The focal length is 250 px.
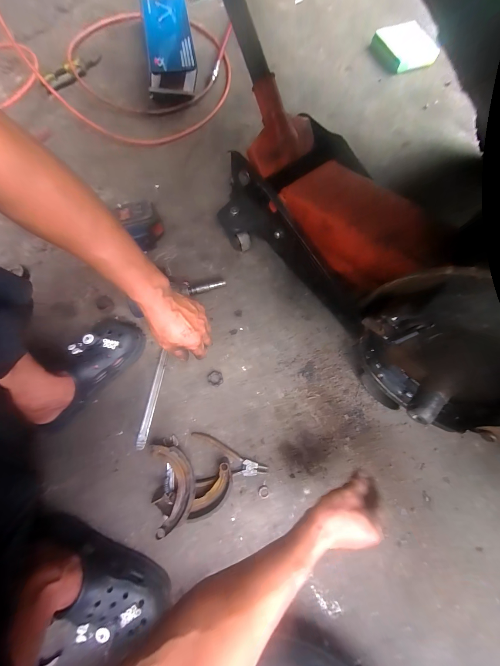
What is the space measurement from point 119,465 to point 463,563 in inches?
25.89

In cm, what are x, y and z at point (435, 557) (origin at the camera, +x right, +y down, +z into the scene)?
(34.0, 41.2, 44.9)

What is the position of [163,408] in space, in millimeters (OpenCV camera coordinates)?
(-175, 153, 495)

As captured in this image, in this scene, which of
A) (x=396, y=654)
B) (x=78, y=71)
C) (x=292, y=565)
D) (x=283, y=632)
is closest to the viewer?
(x=292, y=565)

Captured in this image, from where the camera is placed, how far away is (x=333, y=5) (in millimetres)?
837

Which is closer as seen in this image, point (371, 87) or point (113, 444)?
point (113, 444)

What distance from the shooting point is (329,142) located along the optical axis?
0.473m

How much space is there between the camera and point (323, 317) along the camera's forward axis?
1.837 feet

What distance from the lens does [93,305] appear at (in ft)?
1.770

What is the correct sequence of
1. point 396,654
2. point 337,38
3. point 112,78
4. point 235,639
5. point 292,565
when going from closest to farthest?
1. point 235,639
2. point 292,565
3. point 396,654
4. point 112,78
5. point 337,38

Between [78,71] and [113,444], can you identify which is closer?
[113,444]

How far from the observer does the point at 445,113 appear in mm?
727

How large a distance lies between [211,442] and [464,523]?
1.626ft

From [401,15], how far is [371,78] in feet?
1.316

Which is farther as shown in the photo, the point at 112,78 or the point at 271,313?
the point at 112,78

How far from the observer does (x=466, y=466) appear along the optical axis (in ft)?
1.575

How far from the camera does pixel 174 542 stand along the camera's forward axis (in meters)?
0.443

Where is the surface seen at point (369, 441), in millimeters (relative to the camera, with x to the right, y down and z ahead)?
(242, 218, 494)

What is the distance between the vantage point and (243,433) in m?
0.493

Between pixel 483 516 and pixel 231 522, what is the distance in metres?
0.474

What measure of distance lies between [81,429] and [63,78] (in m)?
0.926

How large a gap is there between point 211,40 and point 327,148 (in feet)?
2.238

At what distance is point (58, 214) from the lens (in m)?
0.224
